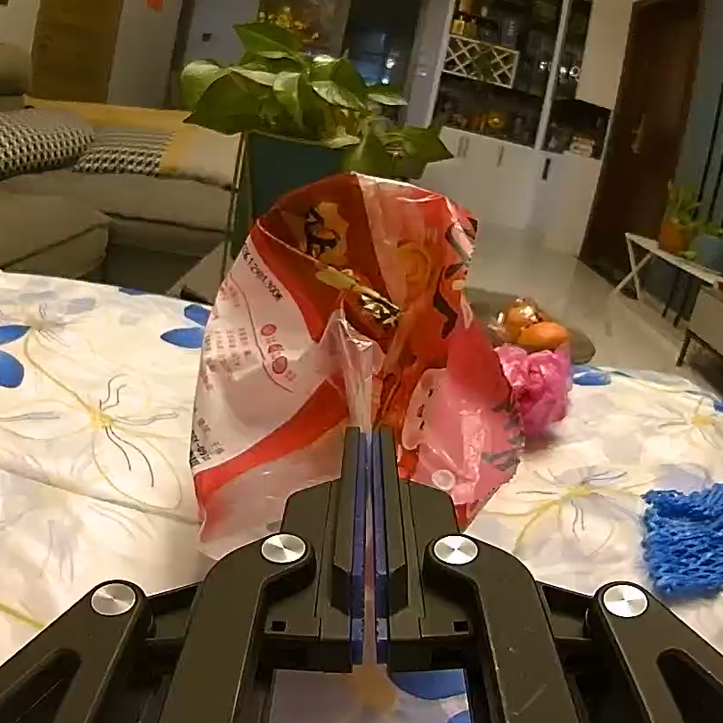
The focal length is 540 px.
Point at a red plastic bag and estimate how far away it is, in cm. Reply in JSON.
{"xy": [343, 320], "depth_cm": 14.8}
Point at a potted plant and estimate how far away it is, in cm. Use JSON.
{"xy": [679, 219], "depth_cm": 242.4}
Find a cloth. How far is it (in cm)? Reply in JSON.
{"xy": [694, 553], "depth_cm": 20.3}
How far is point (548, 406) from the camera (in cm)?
32.2
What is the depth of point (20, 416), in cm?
21.6
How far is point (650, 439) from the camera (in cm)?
31.4
